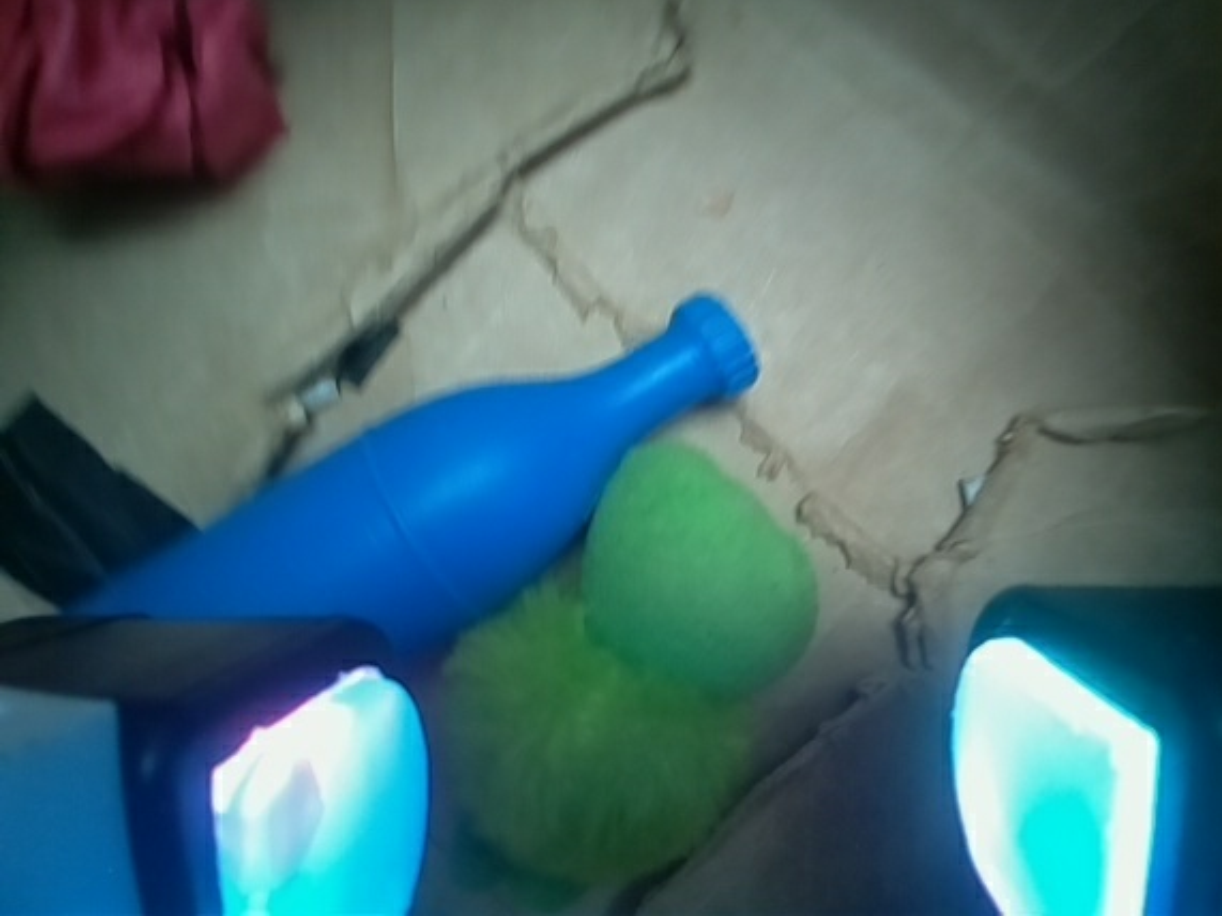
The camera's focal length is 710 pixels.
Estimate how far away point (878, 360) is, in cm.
12.8
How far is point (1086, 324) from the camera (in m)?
0.126
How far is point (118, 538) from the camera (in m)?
0.118
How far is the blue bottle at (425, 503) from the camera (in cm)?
10.5
